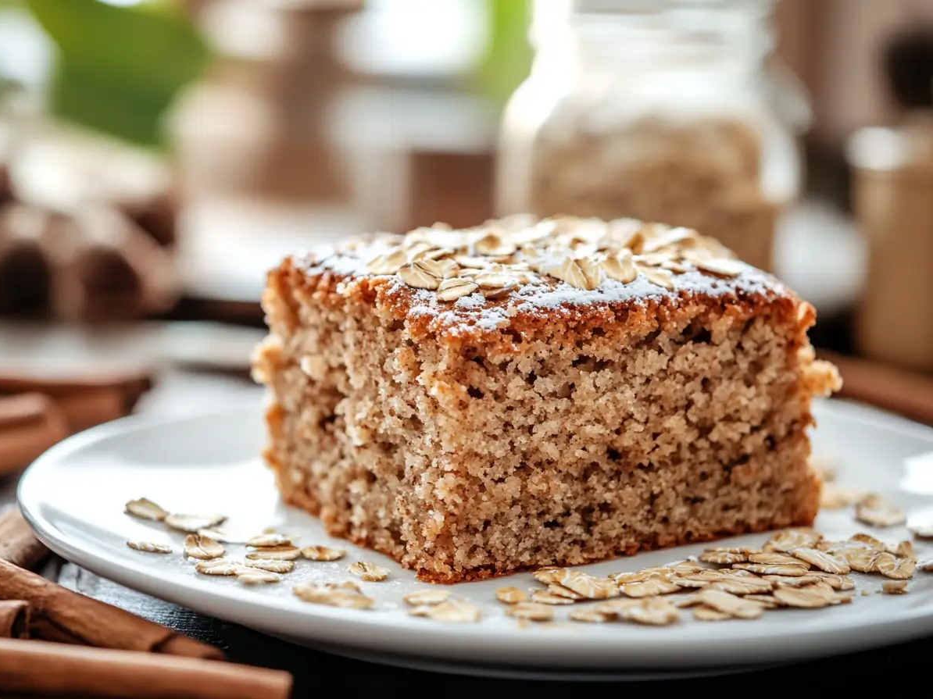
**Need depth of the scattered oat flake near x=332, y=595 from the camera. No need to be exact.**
Close to 26 cm.

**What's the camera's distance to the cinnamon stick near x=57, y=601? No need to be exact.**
Its depth is about 26 cm.

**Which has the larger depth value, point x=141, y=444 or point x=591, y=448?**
It's point x=141, y=444.

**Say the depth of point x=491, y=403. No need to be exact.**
It's 28 cm away.

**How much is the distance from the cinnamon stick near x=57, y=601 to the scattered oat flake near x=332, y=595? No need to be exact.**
approx 4 cm

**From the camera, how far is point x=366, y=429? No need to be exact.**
That's 30 cm.

